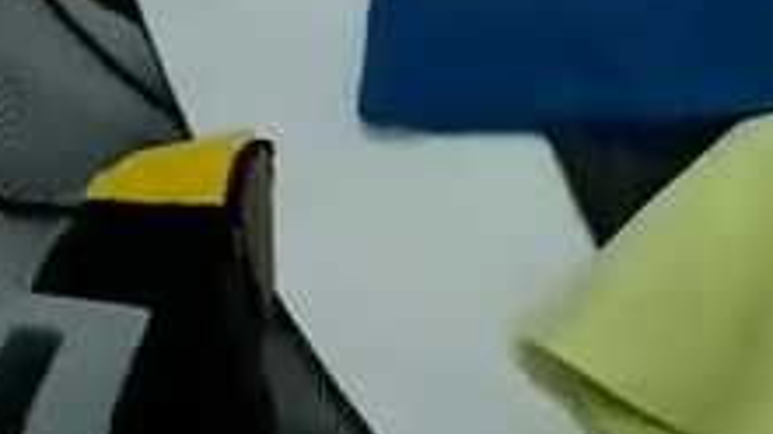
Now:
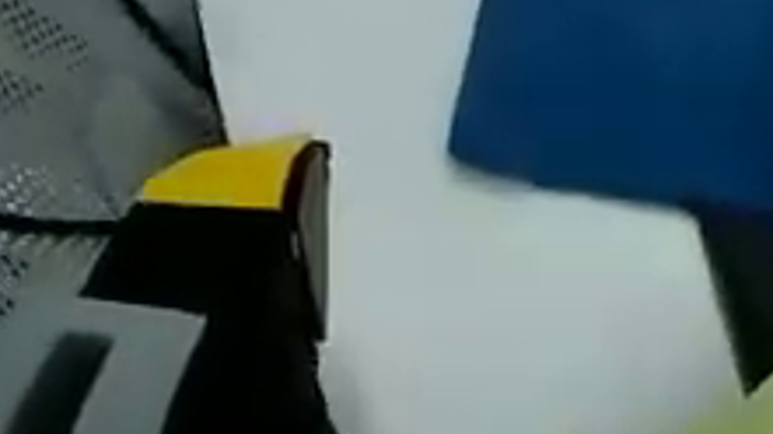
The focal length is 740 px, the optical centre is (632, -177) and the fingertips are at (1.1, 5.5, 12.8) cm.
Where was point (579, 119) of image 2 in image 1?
[453, 78]
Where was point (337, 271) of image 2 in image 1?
[277, 247]
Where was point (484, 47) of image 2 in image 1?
[376, 39]
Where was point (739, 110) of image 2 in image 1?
[576, 54]
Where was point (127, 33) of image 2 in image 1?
[105, 81]
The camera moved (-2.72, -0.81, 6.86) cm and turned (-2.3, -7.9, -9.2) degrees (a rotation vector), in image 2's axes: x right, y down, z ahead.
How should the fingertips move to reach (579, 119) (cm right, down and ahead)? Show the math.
In image 1: (453, 78)
Lens distortion: significant, but it mostly cancels in the depth
With the camera's turn undone = (453, 78) rotated by (2.3, 7.9, 9.2) degrees = (525, 17)
Disparity in y = 17 - 119 = -102 px
Pixels from centre = 17 - (-177) = 194 px
Depth = (focal length * move down - pixels from centre * move ahead) / disparity = (740 * (-0.81) - 194 * 6.86) / (-102) = (-599.4 - 1330.84) / (-102) = -1930.24 / (-102) = 18.9 cm
Right of the camera: about -1.4 cm
Down from the camera: about 8.0 cm
Offset = (right, down, depth) - fingertips = (-1.4, 8.0, 18.9) - (1.1, 5.5, 12.8) = (-2.5, 2.5, 6.1) cm
Between the fingers? no
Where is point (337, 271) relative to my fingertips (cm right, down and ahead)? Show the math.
In image 1: (277, 247)
Lens distortion: too large to triangulate
Depth by eye: about 15.2 cm
Right of the camera: about -7.5 cm
Down from the camera: about 11.4 cm
Offset = (right, down, depth) - fingertips = (-7.5, 11.4, 15.2) - (1.1, 5.5, 12.8) = (-8.6, 5.9, 2.4) cm
Between the fingers? no
